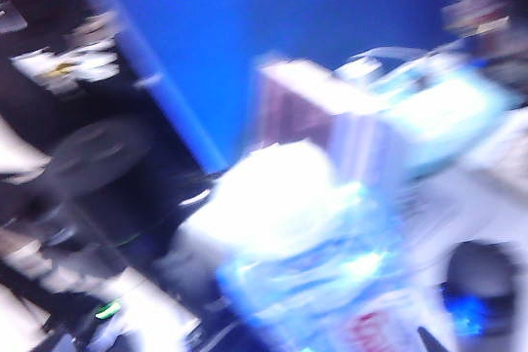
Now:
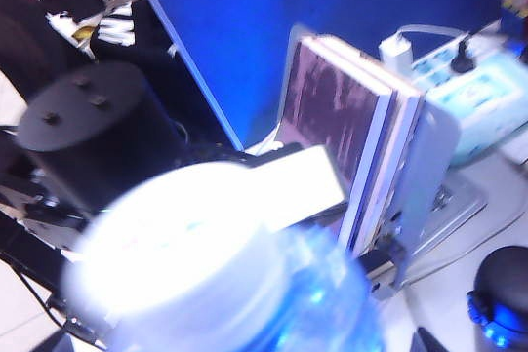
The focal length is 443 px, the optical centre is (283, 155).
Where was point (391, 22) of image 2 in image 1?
[357, 46]
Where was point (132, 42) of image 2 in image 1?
[113, 74]
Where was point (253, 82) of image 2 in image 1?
[232, 106]
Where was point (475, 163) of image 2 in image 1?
[446, 172]
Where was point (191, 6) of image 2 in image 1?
[170, 37]
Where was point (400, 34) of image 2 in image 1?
[369, 55]
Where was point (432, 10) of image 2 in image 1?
[397, 32]
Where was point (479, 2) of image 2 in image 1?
[440, 23]
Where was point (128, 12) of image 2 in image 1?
[107, 45]
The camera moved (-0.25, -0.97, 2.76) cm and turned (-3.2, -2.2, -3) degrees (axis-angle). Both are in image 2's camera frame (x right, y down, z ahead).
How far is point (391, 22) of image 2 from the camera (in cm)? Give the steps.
Same point in image 1: (357, 46)
Lens distortion: small
Without the rotation = (357, 46) rotated by (3.2, 2.2, 3) degrees = (382, 23)
Shift in x = 382 - 391 = -9 px, too small to triangulate
Estimated depth ≈ 75.5 cm
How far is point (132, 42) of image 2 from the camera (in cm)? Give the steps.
Same point in image 1: (113, 74)
Lens distortion: small
Without the rotation = (113, 74) rotated by (3.2, 2.2, 3) degrees = (135, 41)
Shift in x = 135 - 132 = 3 px, too small to triangulate
Estimated depth ≈ 108.4 cm
